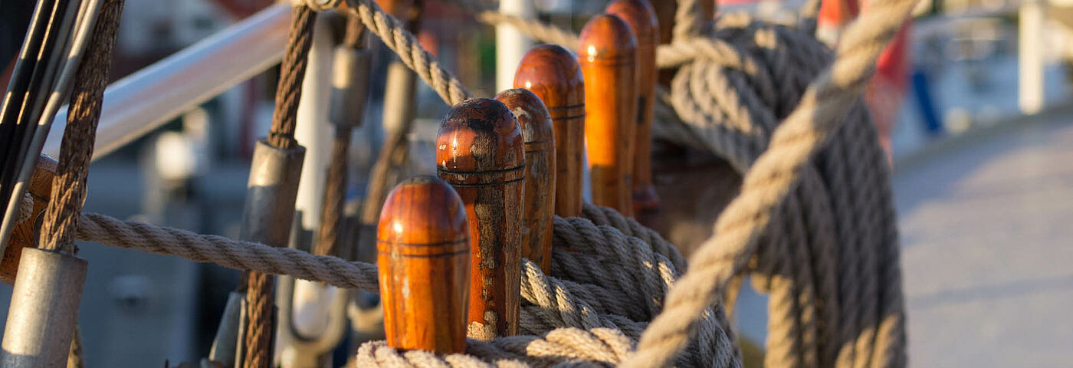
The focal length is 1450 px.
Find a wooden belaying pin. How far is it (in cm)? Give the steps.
Pixel: (487, 206)
Edge pixels: (477, 99), (500, 335)
Size in pixels = √((500 − 477)² + (335 − 99)²) = 237 px
Physical size ≈ 12.0 cm
Distance = focal length × physical size ÷ size in pixels = 1450 × 12.0 ÷ 237 = 73.4 cm
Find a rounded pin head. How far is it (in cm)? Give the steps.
Pixel: (479, 139)
Edge pixels: (436, 142), (520, 134)
Size in pixels = √((520 − 436)² + (142 − 134)²) = 84 px
Physical size ≈ 4.3 cm
Distance = focal length × physical size ÷ size in pixels = 1450 × 4.3 ÷ 84 = 74.2 cm
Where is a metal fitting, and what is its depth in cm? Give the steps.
Pixel: (271, 193)
Edge pixels: (263, 242), (279, 148)
Size in pixels = √((279 − 263)² + (242 − 148)²) = 95 px
Physical size ≈ 6.9 cm
Distance = focal length × physical size ÷ size in pixels = 1450 × 6.9 ÷ 95 = 105.3 cm
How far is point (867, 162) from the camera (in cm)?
115.3
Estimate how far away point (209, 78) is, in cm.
116.2
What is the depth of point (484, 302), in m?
0.757
